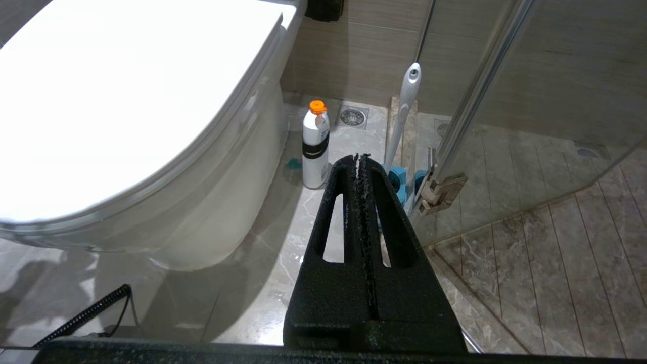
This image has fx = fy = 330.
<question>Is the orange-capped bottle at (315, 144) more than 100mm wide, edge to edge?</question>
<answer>No</answer>
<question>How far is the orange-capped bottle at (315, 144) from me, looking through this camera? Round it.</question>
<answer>74cm</answer>
